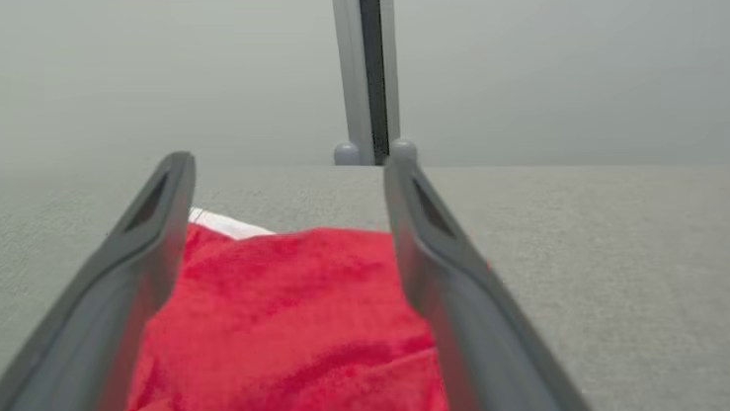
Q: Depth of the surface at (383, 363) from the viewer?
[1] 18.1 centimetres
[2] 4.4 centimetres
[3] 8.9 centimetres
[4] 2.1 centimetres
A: [1]
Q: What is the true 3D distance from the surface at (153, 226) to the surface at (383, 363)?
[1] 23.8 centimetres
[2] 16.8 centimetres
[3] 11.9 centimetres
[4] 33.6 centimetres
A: [3]
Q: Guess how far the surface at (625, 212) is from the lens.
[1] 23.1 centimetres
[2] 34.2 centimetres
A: [2]
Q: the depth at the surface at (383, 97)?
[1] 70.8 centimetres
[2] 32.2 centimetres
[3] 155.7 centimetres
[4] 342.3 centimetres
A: [1]
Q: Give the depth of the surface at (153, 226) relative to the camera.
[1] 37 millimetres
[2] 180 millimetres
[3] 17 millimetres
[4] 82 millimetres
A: [4]
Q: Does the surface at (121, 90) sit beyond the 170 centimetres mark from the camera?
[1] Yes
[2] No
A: [2]
